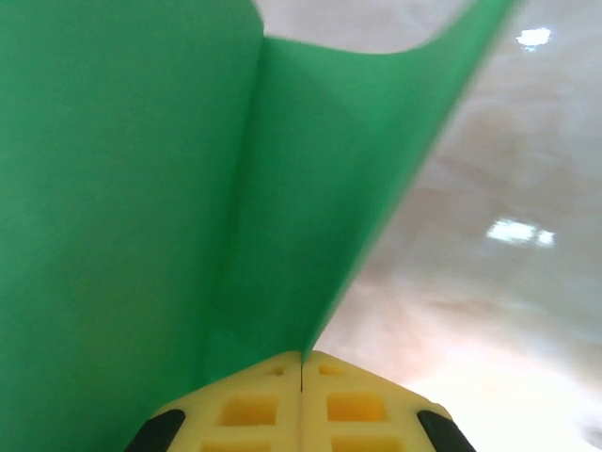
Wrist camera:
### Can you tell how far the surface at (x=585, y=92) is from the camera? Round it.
Approximately 0.10 meters.

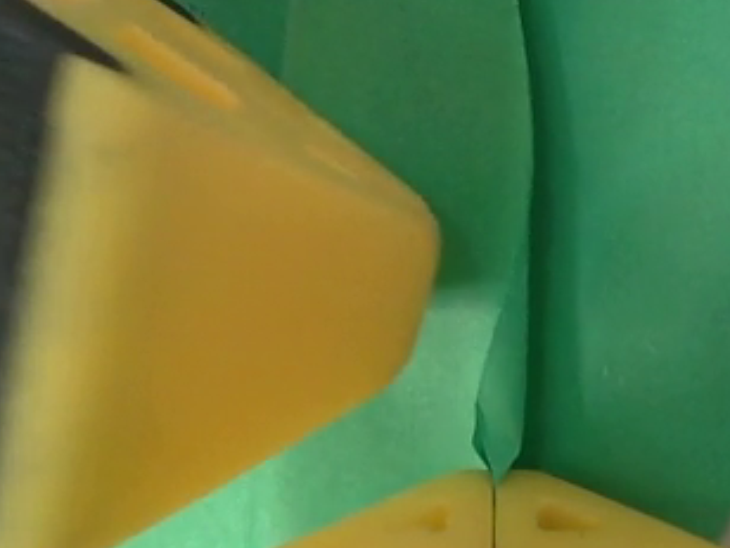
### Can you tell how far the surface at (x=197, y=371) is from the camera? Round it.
Approximately 0.06 meters.

